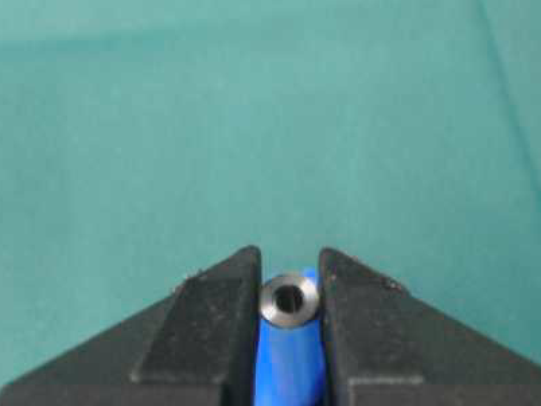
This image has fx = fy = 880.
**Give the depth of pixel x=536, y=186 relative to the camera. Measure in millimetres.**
About 282 millimetres.

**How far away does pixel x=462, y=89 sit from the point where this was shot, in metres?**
I'd say 0.304 metres.

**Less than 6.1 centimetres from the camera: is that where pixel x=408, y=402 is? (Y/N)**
N

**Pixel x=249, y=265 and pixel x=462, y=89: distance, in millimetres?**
Around 186 millimetres.

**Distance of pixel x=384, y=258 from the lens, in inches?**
10.7 inches.

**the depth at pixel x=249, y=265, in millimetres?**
The depth is 139 millimetres.

